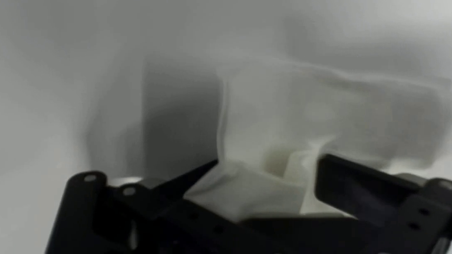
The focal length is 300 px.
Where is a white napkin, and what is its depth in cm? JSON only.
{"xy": [306, 110], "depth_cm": 13.1}
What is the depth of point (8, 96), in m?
0.120
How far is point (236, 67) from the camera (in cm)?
12.1
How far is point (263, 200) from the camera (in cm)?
11.5
